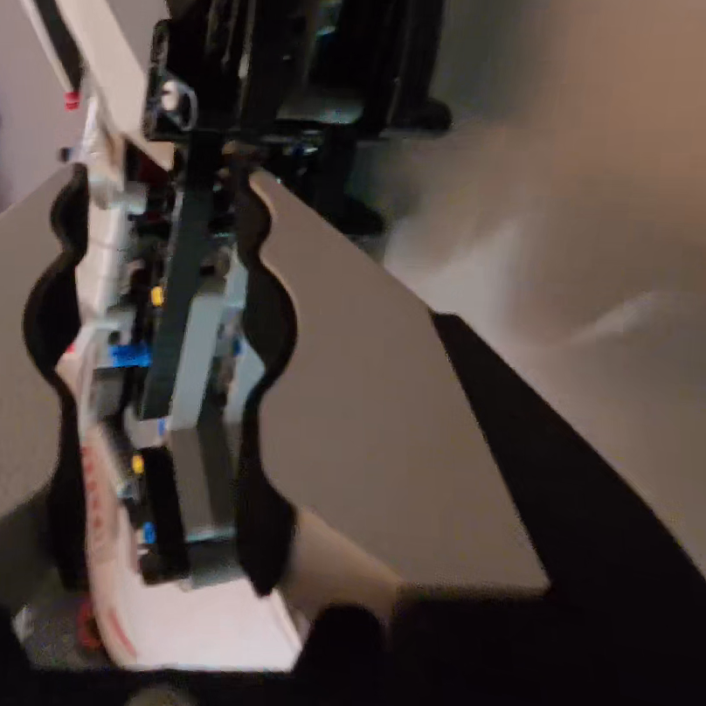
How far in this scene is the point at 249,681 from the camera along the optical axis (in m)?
0.057

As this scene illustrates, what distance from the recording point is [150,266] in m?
0.158

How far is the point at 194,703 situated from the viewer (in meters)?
0.055

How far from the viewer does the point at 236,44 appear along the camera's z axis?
4.47 inches

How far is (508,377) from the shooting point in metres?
0.095

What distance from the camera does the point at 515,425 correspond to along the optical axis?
0.292ft

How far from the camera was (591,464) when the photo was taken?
8.7 cm
